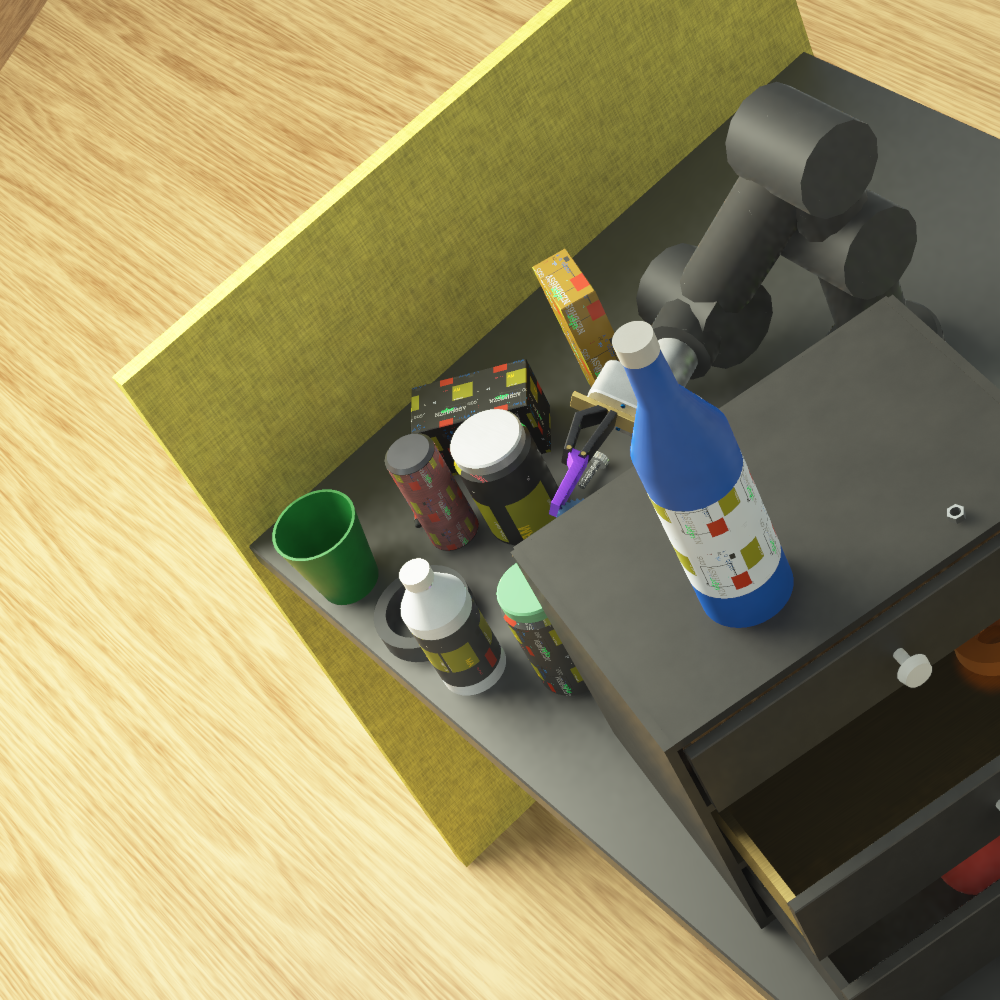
how far away is the bolt located at (597,464) from the camera in this shot
Report lengths in metres. Leave out the unit.
2.30
how far away is the box located at (577,312) from the camera in this shot
Report lengths in metres. Leave out the unit.
2.23
how far away is the spot at (489,421) from the camera in this shot
Report lengths in metres. Leave out the unit.
2.23
how far away is the bottle located at (450,629) from the camera in this shot
Report lengths in metres. Leave out the unit.
2.11
